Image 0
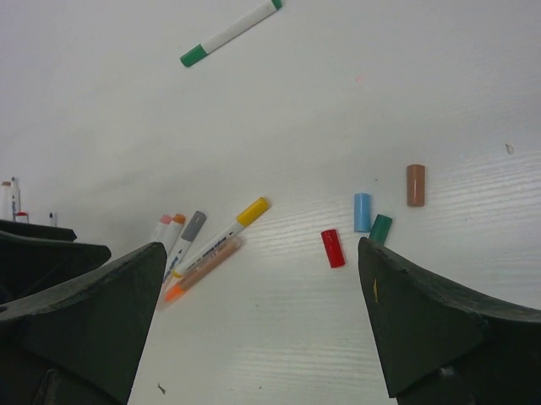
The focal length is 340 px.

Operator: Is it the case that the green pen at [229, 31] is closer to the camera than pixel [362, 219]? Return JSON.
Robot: {"estimate": false}
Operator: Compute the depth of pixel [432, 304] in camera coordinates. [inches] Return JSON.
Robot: {"estimate_in": 3.2}
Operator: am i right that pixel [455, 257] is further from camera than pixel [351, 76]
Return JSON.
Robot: {"estimate": false}
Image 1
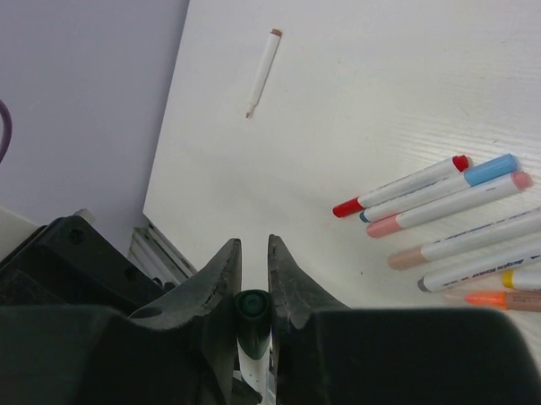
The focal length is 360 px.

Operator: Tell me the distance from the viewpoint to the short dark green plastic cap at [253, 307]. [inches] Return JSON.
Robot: {"estimate_in": 4.5}
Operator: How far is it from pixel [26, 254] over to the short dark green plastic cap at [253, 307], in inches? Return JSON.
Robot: {"estimate_in": 4.5}
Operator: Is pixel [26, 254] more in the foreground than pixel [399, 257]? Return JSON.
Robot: {"estimate": true}
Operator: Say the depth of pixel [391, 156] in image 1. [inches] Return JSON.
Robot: {"estimate_in": 11.9}
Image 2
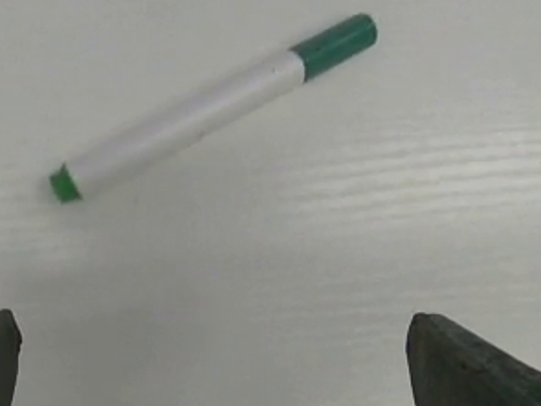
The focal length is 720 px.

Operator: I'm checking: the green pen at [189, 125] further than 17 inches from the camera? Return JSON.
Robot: {"estimate": false}
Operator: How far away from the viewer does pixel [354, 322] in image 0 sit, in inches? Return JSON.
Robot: {"estimate_in": 10.3}
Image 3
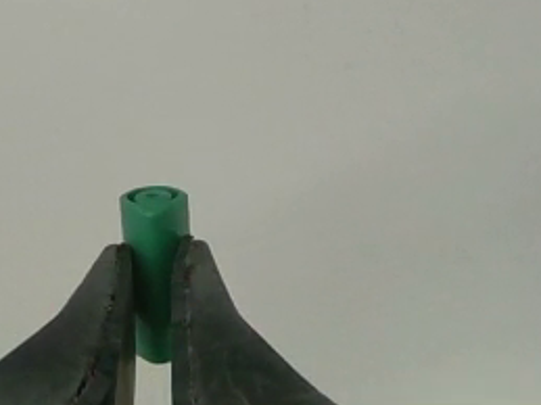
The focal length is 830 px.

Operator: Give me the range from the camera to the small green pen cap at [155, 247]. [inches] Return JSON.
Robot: {"estimate_in": 5.4}
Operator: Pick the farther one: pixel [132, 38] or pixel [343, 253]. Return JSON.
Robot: {"estimate": "pixel [132, 38]"}
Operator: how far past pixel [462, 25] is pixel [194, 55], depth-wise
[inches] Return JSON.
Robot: {"estimate_in": 2.8}
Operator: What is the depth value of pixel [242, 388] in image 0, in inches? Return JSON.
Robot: {"estimate_in": 11.6}
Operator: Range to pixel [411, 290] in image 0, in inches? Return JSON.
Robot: {"estimate_in": 3.6}
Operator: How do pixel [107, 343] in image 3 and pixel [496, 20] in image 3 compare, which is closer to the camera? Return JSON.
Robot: {"estimate": "pixel [107, 343] in image 3"}
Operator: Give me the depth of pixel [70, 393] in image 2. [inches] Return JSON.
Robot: {"estimate_in": 9.3}
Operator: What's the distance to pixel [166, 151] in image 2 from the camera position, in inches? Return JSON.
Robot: {"estimate_in": 9.6}
